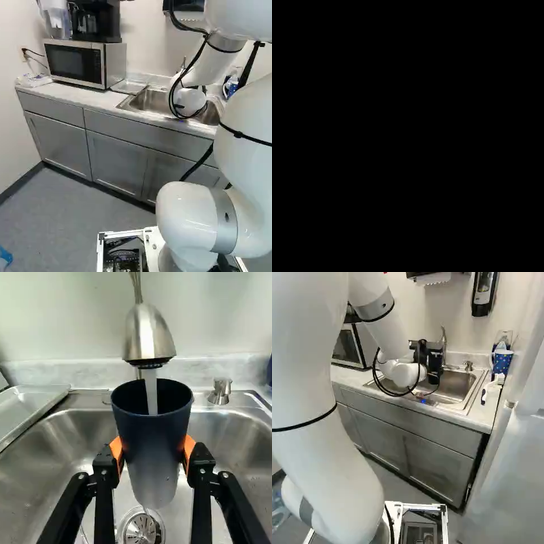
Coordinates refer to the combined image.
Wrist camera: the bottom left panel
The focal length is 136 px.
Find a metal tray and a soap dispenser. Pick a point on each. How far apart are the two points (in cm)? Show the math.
Metal tray: at (13, 416), depth ≈ 37.0 cm
Soap dispenser: at (220, 391), depth ≈ 33.8 cm
Difference in the image plane ≈ 55.9 cm
Depth difference = 37.0 - 33.8 = 3.2 cm
Straight-line distance = √(difference in the image plane² + depth difference²) = √(55.9² + 3.2²) = 56.0 cm
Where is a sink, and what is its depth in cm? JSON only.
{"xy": [248, 459], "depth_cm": 32.8}
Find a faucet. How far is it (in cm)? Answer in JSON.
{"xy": [148, 331], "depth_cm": 11.9}
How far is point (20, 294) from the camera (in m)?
0.352
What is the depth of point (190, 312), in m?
0.350
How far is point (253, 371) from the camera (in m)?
0.393
